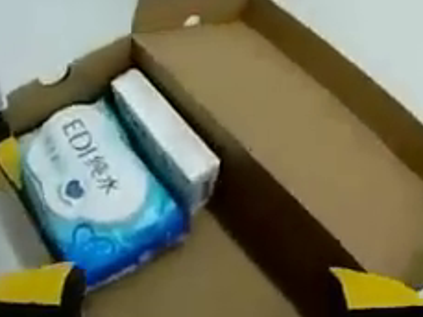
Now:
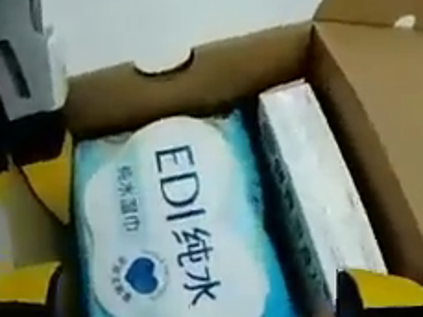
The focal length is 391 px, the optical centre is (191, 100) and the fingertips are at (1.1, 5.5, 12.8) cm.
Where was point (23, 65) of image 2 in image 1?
out of view
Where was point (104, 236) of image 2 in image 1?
[46, 176]
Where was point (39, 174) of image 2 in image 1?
[1, 150]
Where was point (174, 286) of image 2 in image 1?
[93, 189]
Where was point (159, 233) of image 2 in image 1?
[76, 164]
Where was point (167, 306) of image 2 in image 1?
[93, 201]
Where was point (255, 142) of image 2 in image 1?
[116, 110]
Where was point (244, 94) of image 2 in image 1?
[103, 85]
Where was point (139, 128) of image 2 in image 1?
[49, 117]
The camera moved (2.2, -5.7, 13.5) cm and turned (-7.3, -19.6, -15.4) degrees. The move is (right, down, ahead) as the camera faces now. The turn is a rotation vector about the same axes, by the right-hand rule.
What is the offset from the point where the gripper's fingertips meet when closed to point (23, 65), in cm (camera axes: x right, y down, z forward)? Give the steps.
Match in image 1: out of view, so can't triangulate
Estimated depth ≈ 14.2 cm
Right of the camera ≈ -6.6 cm
Down from the camera ≈ -1.4 cm
From the fingertips = (right, down, depth) - fingertips = (-6.6, -1.4, 14.2) - (1.1, 5.5, 12.8) = (-7.7, -6.9, 1.4) cm
Would the fingertips close on that exact spot? no
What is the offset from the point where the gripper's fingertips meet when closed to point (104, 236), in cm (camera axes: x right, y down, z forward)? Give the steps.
Match in image 1: (46, 176)
Lens distortion: large, but it mostly cancels out here
Corrected for the turn = (46, 176) rotated by (7.3, 19.6, 15.4) degrees = (178, 101)
Parallax in y = 101 - 236 = -135 px
Pixels from centre = 101 - 100 = 1 px
Depth = (focal length × move down - pixels from centre × move ahead) / parallax = (391 × (-5.7) - 1 × 13.5) / (-135) = (-2228.7 - 13.5) / (-135) = -2242.2 / (-135) = 16.6 cm
Right of the camera ≈ -3.9 cm
Down from the camera ≈ 6.2 cm
From the fingertips = (right, down, depth) - fingertips = (-3.9, 6.2, 16.6) - (1.1, 5.5, 12.8) = (-5.0, 0.7, 3.8) cm
Would the fingertips close on that exact spot? no
